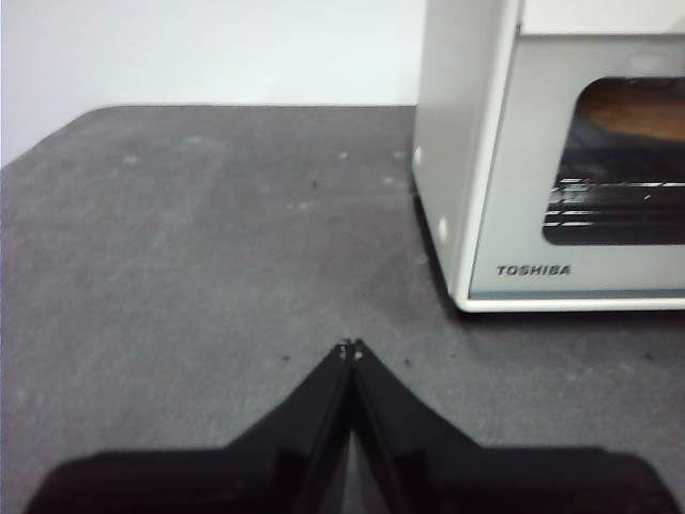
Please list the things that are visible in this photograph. The photograph shows a pale appliance with a dark window, a dark grey speckled surface, a white background and black gripper fingers.
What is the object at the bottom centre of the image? It is a black gripper whose two fingers meet at a point.
How far apart are the spot at x=375, y=426 and the table seen at x=192, y=269 in real space, point to point, in inches? 11.9 in
Need the farther of the table seen at x=192, y=269 and the spot at x=267, y=36 from the camera. The spot at x=267, y=36 is the farther one.
Does the camera see the spot at x=338, y=255 from a shorter distance than the spot at x=375, y=426? no
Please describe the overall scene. A pale, boxy Toshiba appliance with a dark window stands on a dark grey, speckled surface and is cut off by the edge of the image. The background is plain white, and the rest of the surface is largely bare. The black fingers of a gripper extend into view from the bottom of the frame.
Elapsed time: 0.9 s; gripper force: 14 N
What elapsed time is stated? The stated elapsed time is 0.9 s.
